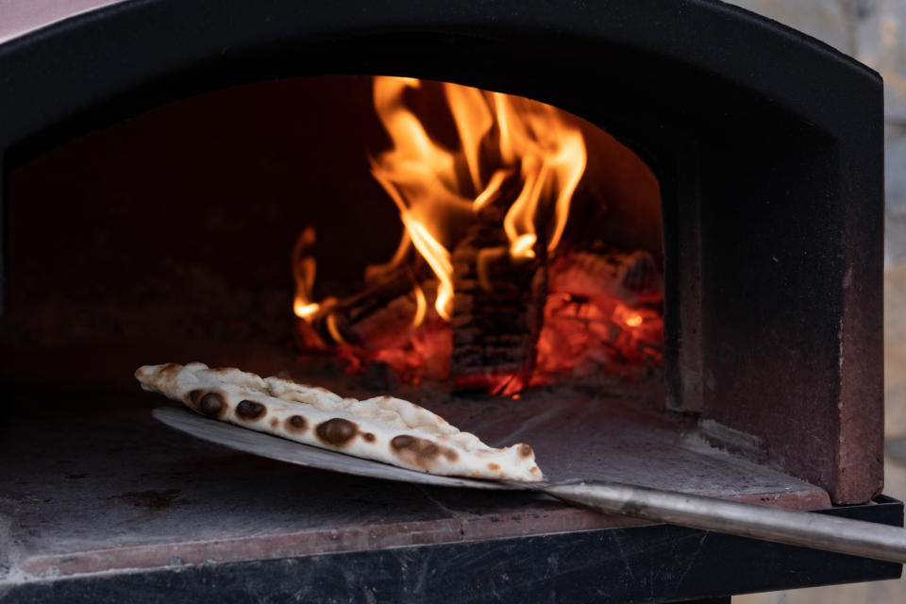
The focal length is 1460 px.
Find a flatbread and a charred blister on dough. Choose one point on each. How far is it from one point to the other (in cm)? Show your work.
Flatbread: pixel (339, 422), depth ≈ 94.5 cm
Charred blister on dough: pixel (419, 451), depth ≈ 93.3 cm
Gap in the image plane ≈ 5.5 cm
Depth gap = 94.5 - 93.3 = 1.2 cm
Straight-line distance = √(gap in the image plane² + depth gap²) = √(5.5² + 1.2²) = 5.6 cm
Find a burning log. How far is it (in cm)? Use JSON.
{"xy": [494, 311], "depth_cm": 131.4}
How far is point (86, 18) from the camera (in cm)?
88.4
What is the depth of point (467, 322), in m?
1.315
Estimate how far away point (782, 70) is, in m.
0.980
